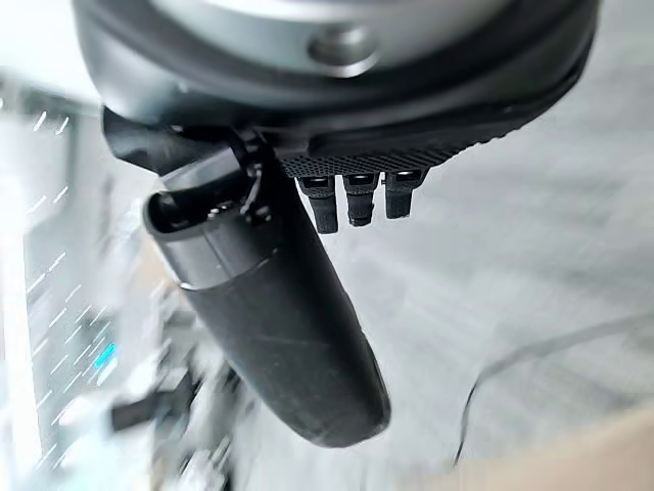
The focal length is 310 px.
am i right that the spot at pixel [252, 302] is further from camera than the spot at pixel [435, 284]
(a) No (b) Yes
a
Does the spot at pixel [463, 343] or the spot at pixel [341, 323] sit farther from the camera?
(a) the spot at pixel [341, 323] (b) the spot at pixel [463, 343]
b
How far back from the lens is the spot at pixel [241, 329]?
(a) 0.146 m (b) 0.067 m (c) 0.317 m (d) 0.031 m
b
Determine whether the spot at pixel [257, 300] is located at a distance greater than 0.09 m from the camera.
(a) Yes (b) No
b
